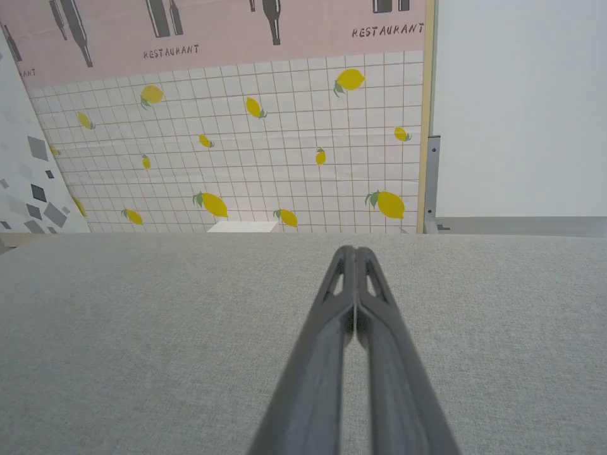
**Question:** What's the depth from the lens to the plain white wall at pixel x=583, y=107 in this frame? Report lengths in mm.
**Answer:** 809 mm

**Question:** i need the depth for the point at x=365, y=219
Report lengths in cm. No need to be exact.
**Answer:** 97 cm

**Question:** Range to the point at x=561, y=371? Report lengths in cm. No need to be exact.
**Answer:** 21 cm

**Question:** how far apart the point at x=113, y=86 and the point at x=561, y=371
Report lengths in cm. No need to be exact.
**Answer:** 123 cm

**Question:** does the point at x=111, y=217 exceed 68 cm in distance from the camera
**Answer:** yep

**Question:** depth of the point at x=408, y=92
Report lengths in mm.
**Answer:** 778 mm

